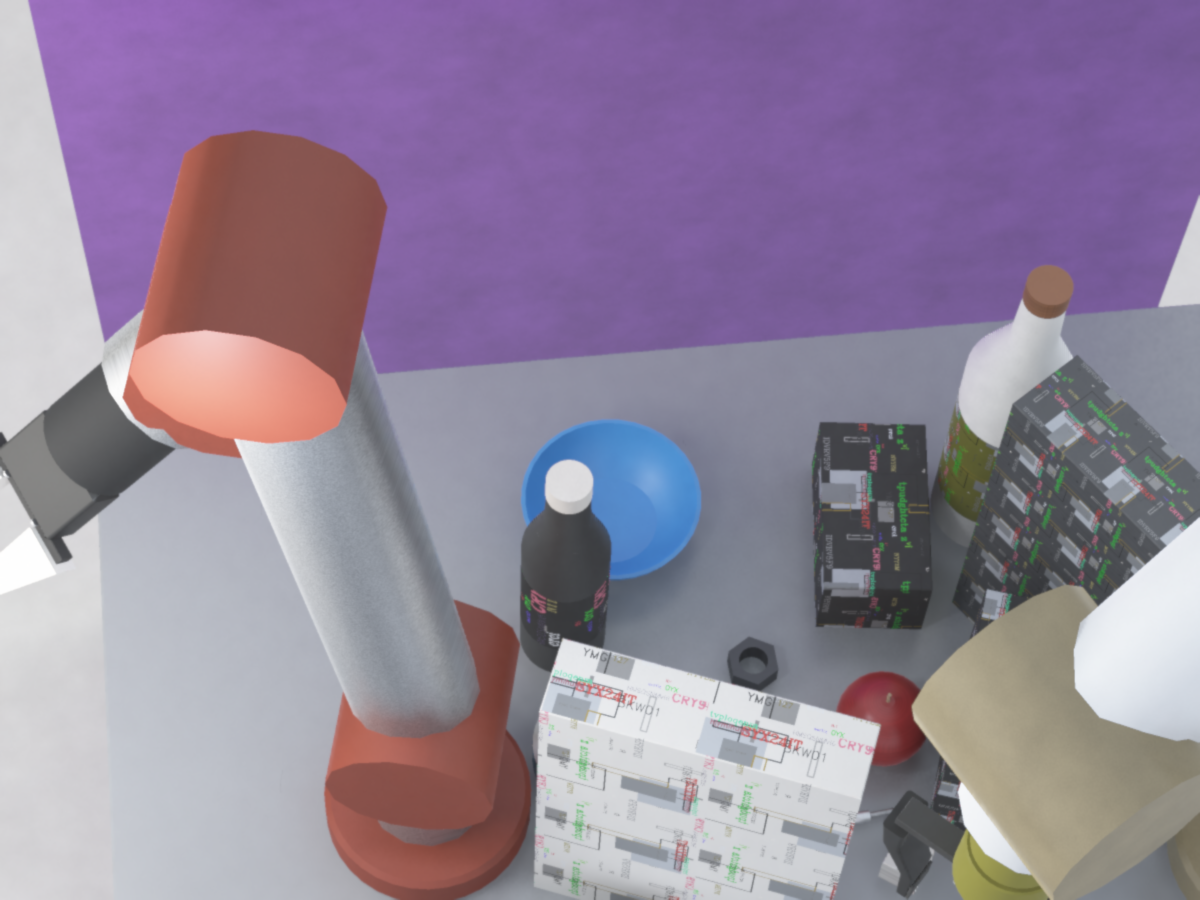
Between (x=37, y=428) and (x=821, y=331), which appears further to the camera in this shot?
(x=821, y=331)

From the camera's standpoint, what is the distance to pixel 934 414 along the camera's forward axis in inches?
87.27

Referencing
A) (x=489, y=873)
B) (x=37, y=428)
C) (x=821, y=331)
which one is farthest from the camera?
(x=821, y=331)

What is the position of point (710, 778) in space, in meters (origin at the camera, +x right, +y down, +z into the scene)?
(0.065, 0.195, 1.789)

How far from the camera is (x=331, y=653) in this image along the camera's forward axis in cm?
178.3

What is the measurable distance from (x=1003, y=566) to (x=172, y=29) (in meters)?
0.689

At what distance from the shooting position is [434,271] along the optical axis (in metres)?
2.443

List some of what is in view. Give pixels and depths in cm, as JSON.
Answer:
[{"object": "bottle", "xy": [564, 569], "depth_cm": 197.6}]

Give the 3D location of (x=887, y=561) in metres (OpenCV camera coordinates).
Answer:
(0.198, 0.077, 2.085)

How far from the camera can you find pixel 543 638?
206.5 cm

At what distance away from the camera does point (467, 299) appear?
2.487 meters

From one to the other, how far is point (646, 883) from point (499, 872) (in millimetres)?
114

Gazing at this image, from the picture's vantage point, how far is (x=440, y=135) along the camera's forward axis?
2275 mm

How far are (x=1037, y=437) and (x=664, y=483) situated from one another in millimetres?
359

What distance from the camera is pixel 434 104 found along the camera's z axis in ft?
7.345

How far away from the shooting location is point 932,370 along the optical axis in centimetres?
223.4

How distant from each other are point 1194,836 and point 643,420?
49.6 centimetres

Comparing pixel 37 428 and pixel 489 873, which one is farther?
pixel 489 873
